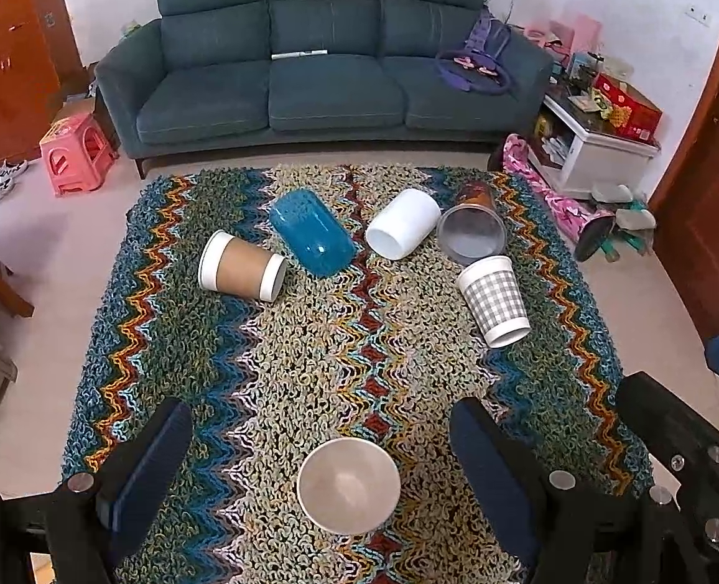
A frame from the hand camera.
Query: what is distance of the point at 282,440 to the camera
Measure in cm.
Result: Around 32.8 centimetres
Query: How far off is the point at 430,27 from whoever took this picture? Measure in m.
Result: Around 1.591 metres
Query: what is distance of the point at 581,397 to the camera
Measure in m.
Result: Around 0.378 metres
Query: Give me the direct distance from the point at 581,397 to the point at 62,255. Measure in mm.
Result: Around 1760 millimetres
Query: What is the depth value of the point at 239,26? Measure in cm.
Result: Around 148.5 centimetres
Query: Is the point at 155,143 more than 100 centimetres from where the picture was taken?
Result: Yes
